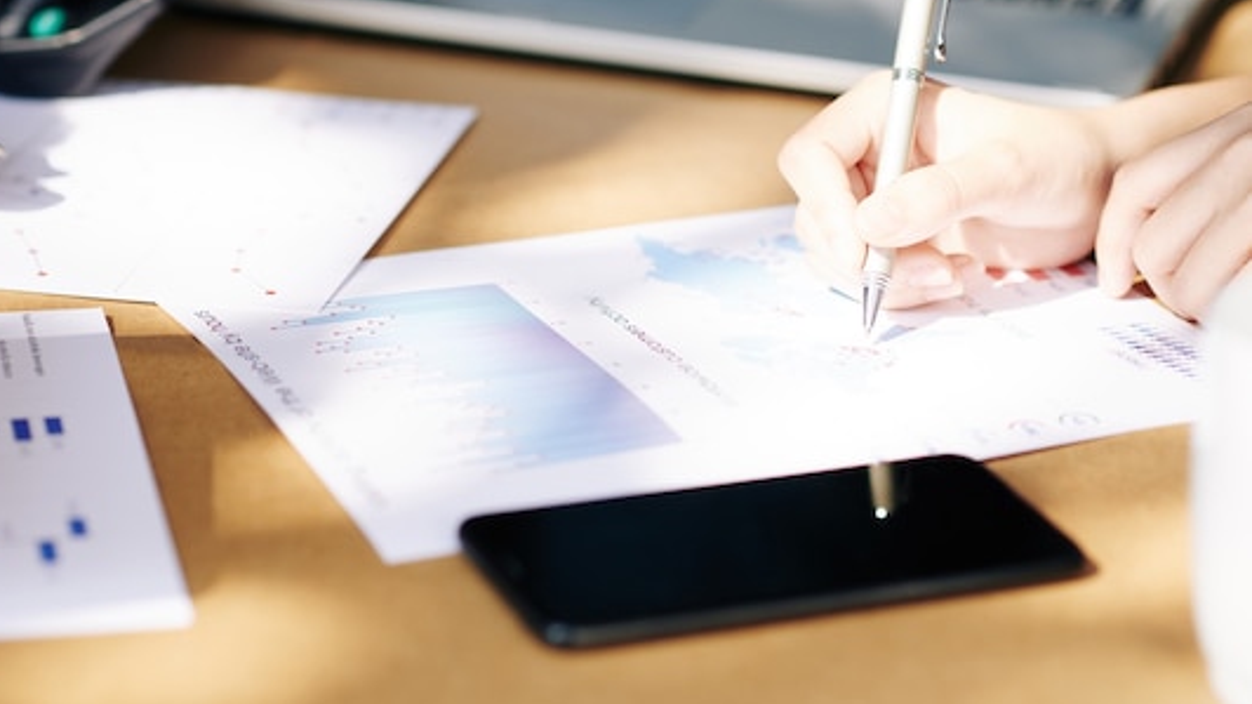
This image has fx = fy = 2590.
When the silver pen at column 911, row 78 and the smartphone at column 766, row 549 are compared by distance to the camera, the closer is the smartphone.
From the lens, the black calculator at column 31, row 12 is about 87.7 cm away.
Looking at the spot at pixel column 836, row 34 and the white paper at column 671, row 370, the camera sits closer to the white paper at column 671, row 370.
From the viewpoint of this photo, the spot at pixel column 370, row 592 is 60.9 cm away.
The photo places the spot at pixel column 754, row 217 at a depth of 79.6 cm.
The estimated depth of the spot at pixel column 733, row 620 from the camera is 59.6 cm.
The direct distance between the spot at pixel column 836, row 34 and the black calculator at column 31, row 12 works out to 27.7 cm.
